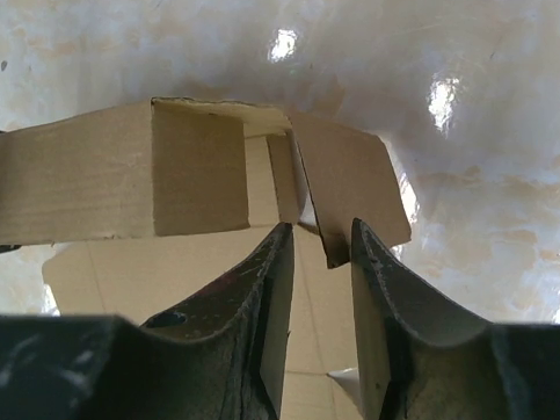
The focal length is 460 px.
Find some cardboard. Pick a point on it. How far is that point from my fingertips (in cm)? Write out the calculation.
Where the fingertips would meet: pixel (322, 231), depth ~ 14.9 cm
Cardboard: pixel (160, 166), depth ~ 16.3 cm
Forward = object depth - fingertip depth = 16.3 - 14.9 = 1.4 cm
Right of the fingertips ~ -5.8 cm
Down from the fingertips ~ -2.1 cm
Total distance = sqrt(forward**2 + right**2 + down**2) = sqrt(1.4**2 + (-5.8)**2 + (-2.1)**2) = 6.3 cm
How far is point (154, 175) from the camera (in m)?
0.160
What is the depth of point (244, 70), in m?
0.247
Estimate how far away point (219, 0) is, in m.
0.246
